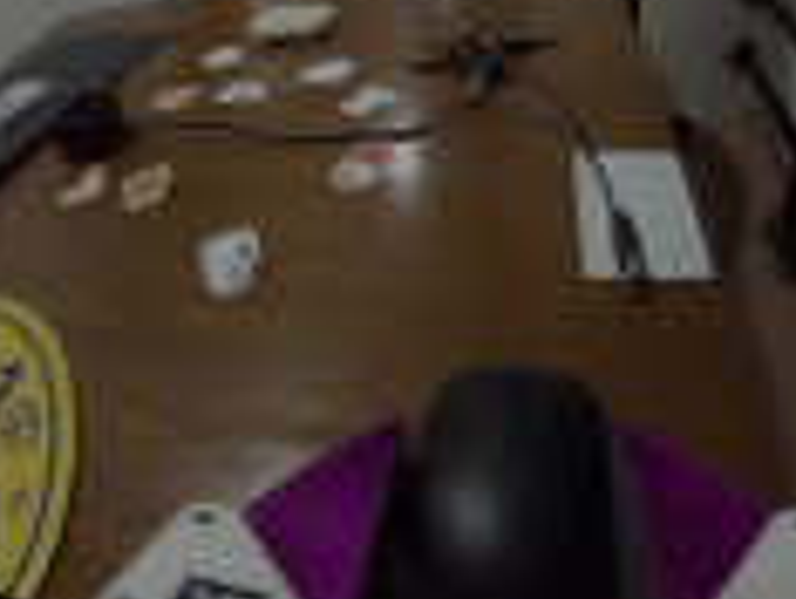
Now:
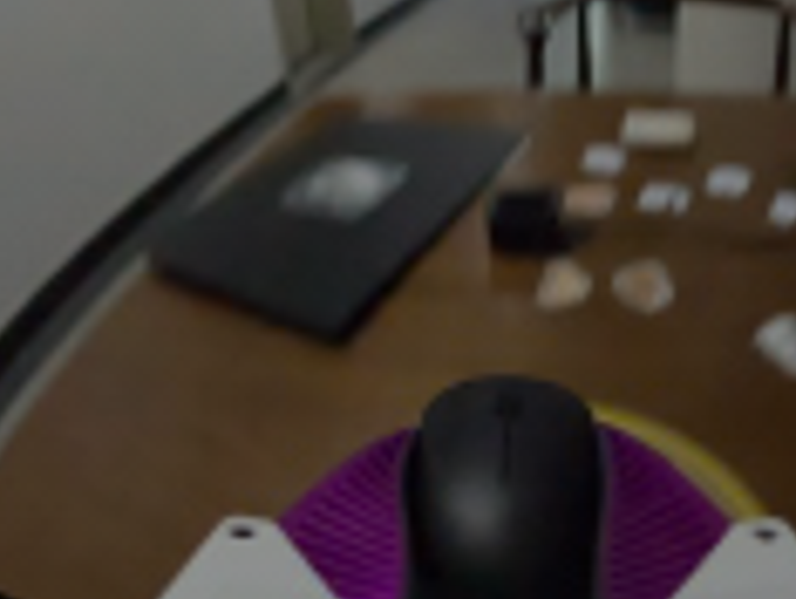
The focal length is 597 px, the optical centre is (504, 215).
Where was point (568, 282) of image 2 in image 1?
[95, 181]
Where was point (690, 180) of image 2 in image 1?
[282, 73]
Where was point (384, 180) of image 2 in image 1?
[37, 91]
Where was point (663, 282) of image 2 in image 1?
[162, 181]
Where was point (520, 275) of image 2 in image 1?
[67, 176]
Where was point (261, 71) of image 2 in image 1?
out of view
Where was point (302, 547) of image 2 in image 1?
on the gripper
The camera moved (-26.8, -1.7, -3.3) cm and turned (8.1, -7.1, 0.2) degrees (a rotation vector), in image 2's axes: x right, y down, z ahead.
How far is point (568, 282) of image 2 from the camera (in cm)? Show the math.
In image 1: (95, 181)
Lens distortion: too large to triangulate
Depth: about 38.5 cm
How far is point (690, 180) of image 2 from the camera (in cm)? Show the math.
In image 1: (282, 73)
Lens distortion: too large to triangulate
Depth: about 49.0 cm
